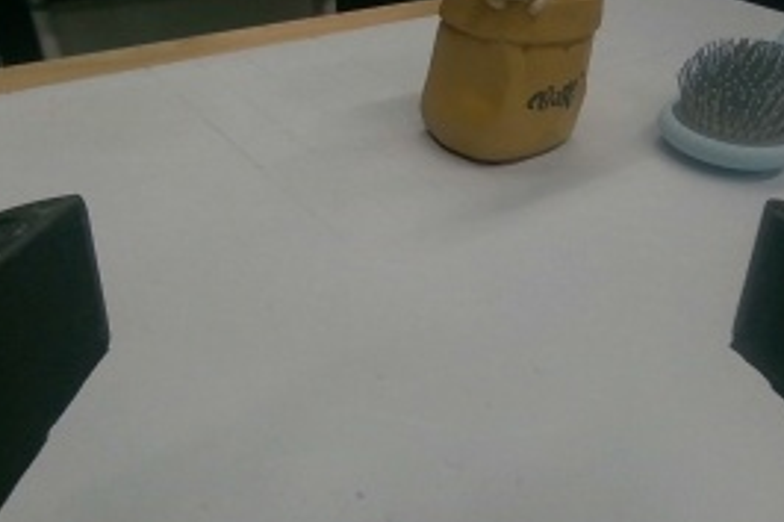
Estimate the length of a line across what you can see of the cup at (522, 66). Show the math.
Physical span ≈ 7.5 cm
Endpoints: (435, 48), (585, 79)
Apparent span = √((585 − 435)² + (79 − 48)²) = 153 px
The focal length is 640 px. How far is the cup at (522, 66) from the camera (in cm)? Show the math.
Depth = focal length × physical span / apparent span = 640 × 7.5 / 153 = 31.4 cm
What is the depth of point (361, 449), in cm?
18.0
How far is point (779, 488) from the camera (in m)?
0.177
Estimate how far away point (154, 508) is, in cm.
16.3
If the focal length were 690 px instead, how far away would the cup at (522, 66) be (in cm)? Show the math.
Depth = focal length × physical span / apparent span = 690 × 7.5 / 153 = 33.8 cm
